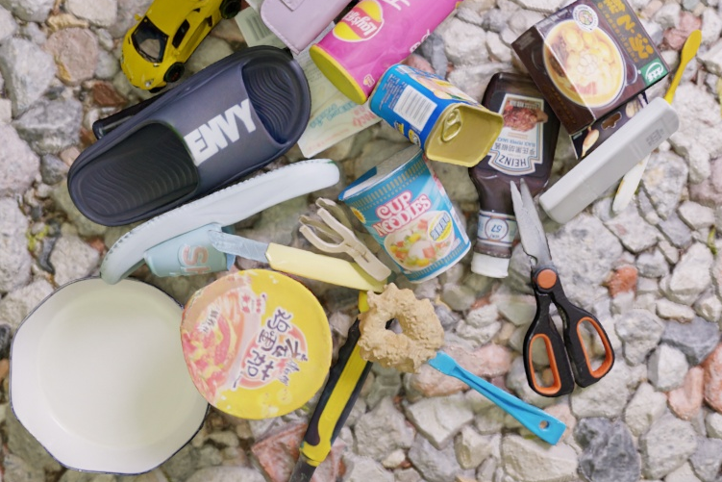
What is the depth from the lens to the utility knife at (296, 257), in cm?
83.0
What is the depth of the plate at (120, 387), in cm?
89.1
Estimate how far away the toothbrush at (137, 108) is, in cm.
85.8
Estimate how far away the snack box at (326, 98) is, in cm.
86.3
